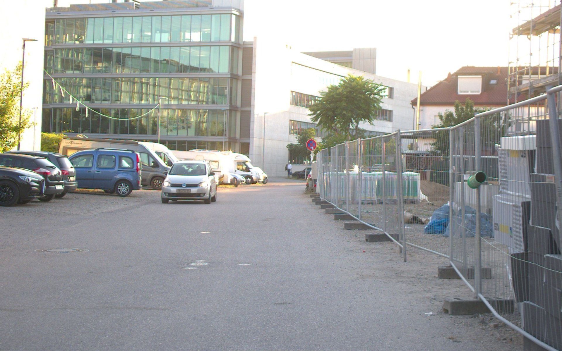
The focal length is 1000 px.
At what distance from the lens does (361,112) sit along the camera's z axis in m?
53.6

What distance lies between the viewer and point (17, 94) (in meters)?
43.9

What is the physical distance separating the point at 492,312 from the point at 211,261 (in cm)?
594

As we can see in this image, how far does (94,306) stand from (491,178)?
4.21 metres

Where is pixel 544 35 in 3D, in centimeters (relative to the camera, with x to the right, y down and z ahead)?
(900, -458, 3395)

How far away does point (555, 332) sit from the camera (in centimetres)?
716

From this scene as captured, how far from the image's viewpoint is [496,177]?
30.4 feet

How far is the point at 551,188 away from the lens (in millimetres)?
7027

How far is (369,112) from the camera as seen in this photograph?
53.5m

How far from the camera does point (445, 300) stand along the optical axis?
11201mm

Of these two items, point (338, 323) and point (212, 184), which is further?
point (212, 184)

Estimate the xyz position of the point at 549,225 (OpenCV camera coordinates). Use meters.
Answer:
(1.95, 0.39, 7.24)

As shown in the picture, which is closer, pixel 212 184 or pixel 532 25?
pixel 532 25

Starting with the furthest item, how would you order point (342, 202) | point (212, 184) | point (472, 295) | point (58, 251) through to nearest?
1. point (212, 184)
2. point (342, 202)
3. point (58, 251)
4. point (472, 295)

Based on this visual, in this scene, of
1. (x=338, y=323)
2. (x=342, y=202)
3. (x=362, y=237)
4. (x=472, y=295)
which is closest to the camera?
(x=338, y=323)

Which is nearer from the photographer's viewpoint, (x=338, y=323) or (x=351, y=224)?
(x=338, y=323)

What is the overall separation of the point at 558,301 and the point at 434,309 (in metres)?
3.41

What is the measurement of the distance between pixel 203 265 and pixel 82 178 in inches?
825

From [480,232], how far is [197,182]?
2587 centimetres

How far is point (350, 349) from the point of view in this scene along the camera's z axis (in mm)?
8170

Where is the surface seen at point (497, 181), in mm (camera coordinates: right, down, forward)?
(2011, 85, 9250)

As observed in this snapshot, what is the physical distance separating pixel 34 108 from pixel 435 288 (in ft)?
118

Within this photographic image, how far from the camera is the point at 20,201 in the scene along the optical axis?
28034mm
